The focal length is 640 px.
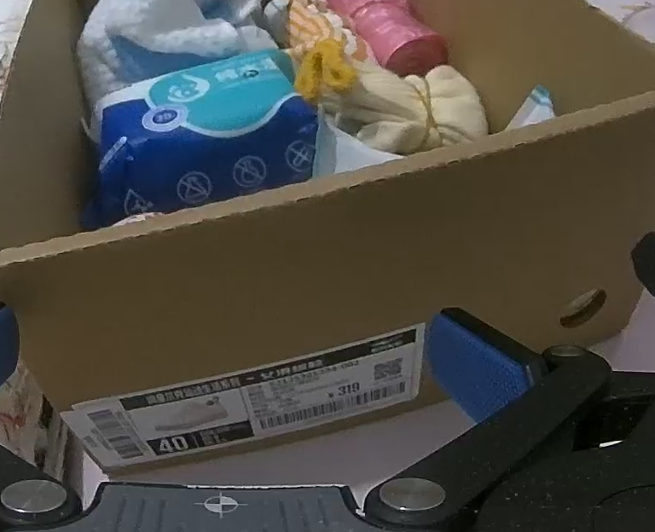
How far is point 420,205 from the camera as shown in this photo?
157 mm

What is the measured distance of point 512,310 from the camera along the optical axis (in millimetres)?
203

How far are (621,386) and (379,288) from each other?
0.094 meters

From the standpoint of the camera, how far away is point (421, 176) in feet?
0.494

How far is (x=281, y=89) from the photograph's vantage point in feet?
0.921

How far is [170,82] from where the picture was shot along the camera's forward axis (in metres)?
0.293

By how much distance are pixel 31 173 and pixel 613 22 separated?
0.210 meters

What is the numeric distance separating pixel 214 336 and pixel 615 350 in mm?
161

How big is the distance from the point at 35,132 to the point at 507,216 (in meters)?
0.170

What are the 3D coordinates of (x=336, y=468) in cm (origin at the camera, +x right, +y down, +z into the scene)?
(0.5, 7.0, 21.5)

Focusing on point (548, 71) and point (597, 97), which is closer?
point (597, 97)

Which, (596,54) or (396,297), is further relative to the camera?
(596,54)

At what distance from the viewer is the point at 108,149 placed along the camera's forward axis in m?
0.270

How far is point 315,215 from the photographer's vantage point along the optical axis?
14.9 centimetres

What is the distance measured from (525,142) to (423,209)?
31mm

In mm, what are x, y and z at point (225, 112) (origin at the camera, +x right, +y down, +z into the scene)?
(-44, -67, 271)

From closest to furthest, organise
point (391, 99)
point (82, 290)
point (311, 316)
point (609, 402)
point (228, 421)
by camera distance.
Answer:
point (609, 402), point (82, 290), point (311, 316), point (228, 421), point (391, 99)

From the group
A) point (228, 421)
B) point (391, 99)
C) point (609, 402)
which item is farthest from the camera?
point (391, 99)

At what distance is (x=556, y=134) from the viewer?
0.507 feet

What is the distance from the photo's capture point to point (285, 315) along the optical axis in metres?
0.172

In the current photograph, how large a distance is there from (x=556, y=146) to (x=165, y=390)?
0.128 metres

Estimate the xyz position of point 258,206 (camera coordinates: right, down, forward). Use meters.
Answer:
(-0.015, -0.013, 0.144)
